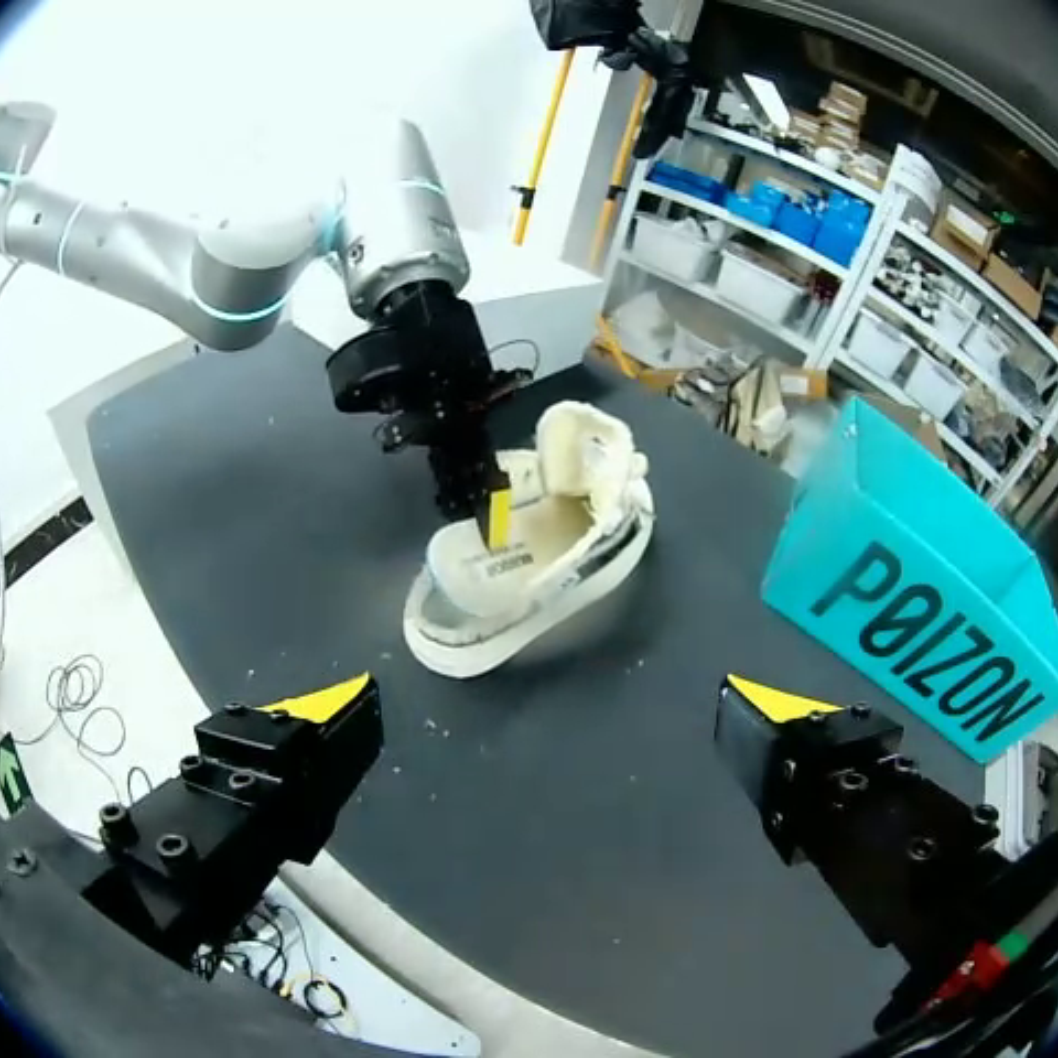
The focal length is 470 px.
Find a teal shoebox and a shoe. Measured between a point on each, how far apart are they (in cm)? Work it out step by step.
Teal shoebox: at (895, 567), depth ≈ 32.2 cm
Shoe: at (479, 605), depth ≈ 29.2 cm
Difference across the image ≈ 34.6 cm
Depth difference = 32.2 - 29.2 = 3.0 cm
Total distance = sqrt(difference across the image^2 + depth difference^2) = sqrt(34.6^2 + 3.0^2) = 34.7 cm
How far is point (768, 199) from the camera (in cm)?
159.4
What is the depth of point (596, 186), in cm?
186.1
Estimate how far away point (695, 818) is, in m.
0.265
